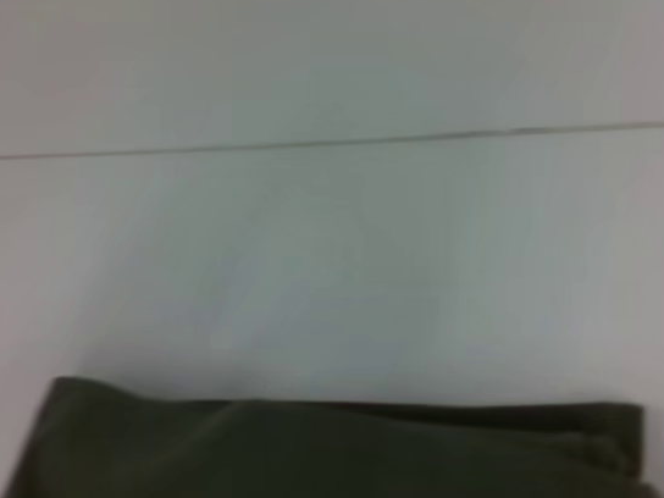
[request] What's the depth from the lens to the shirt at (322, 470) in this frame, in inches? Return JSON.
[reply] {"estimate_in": 10.9}
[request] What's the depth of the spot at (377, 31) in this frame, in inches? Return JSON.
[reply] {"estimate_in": 16.9}
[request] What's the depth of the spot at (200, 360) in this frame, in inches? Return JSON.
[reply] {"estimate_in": 13.3}
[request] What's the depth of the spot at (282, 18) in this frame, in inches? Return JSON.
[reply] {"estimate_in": 18.7}
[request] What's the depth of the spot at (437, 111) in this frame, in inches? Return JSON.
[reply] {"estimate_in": 14.6}
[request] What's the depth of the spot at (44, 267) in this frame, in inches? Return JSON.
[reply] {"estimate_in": 16.8}
